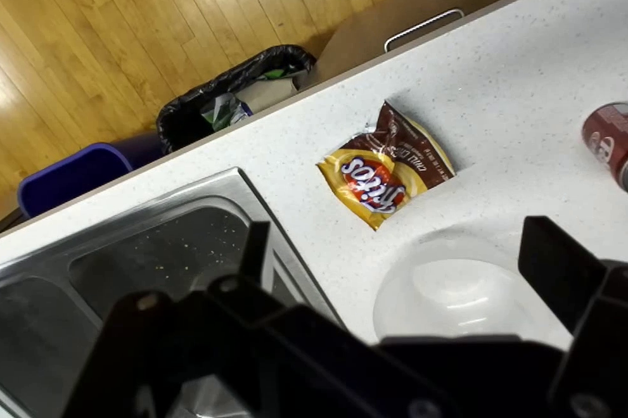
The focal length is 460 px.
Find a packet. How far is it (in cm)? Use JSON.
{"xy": [391, 163], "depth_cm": 51.9}
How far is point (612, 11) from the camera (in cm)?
43.5
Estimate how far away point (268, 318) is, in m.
0.097
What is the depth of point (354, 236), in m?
0.617
